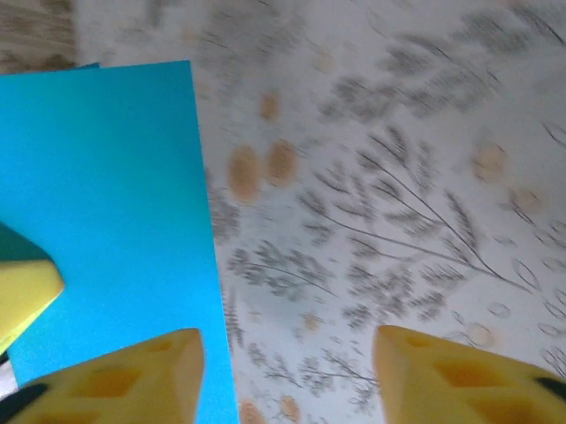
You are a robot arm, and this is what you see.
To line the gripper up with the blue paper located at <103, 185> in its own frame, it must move 2.0 centimetres up.
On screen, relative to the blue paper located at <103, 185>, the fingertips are lower.
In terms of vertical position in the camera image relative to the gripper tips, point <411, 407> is further down.
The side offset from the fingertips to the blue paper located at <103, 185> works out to 7.8 centimetres left.
